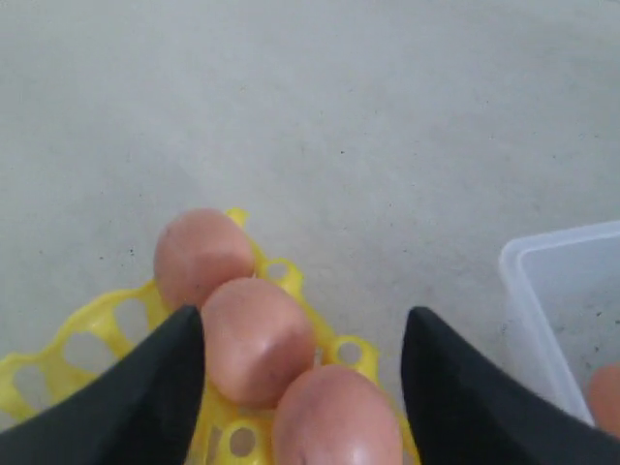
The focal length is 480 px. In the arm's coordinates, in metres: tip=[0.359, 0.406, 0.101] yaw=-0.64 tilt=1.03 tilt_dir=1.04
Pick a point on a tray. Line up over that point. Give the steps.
Tray: pixel (98, 321)
Where the gripper would land: (323, 388)
Offset right in the picture ≈ -0.109 m
Offset up in the picture ≈ 0.048 m
Picture right, in the arm's axes = (cos(yaw), sin(yaw)) = (cos(-0.64), sin(-0.64)) = (0.802, -0.597)
Picture up, in the arm's axes = (-sin(yaw), cos(yaw)) = (0.597, 0.802)
Move = offset right × picture right + offset up × picture up = -0.109 × (0.802, -0.597) + 0.048 × (0.597, 0.802) = (-0.059, 0.104) m
New position = tip + move = (0.359, 0.406) + (-0.059, 0.104) = (0.300, 0.510) m
Length of the move = √((-0.059)² + 0.104²) = 0.120 m
Lined up already (within 0.02 m)? 0.120 ≥ 0.02, so no
